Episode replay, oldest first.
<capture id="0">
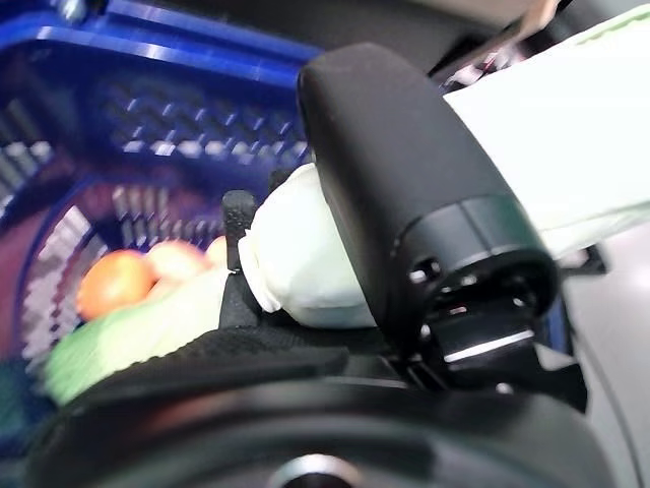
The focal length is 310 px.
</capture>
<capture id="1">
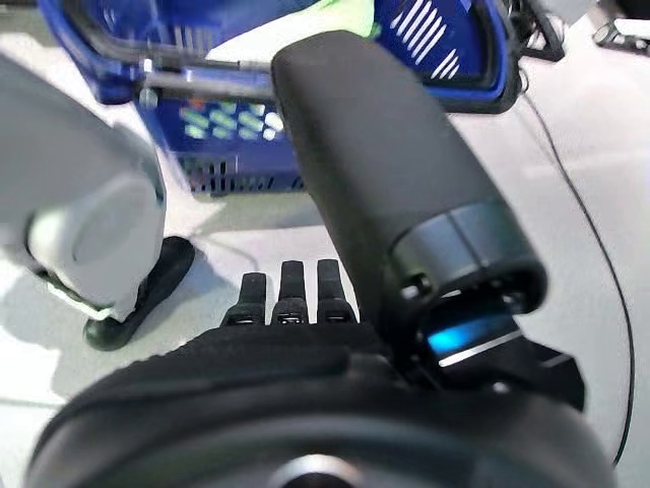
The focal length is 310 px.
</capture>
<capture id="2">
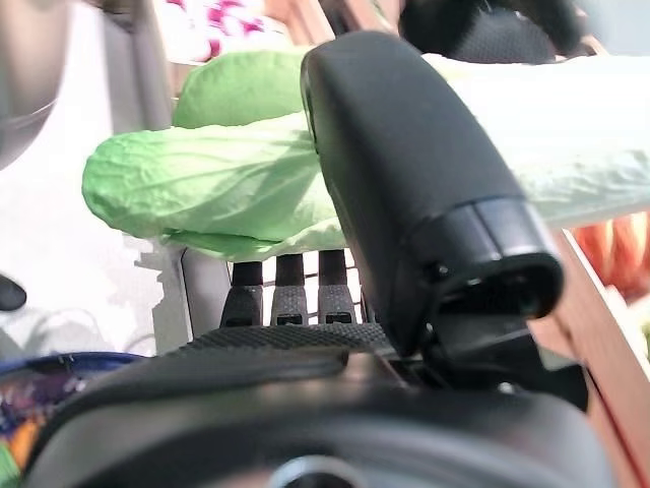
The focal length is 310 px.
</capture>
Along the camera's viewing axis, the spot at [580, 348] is 42 cm out.
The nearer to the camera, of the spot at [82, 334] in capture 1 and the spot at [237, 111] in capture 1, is the spot at [237, 111] in capture 1.
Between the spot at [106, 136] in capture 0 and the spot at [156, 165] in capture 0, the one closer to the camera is the spot at [106, 136] in capture 0.
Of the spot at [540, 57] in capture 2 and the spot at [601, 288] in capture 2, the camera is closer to the spot at [540, 57] in capture 2.
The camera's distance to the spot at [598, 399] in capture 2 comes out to 40 cm.
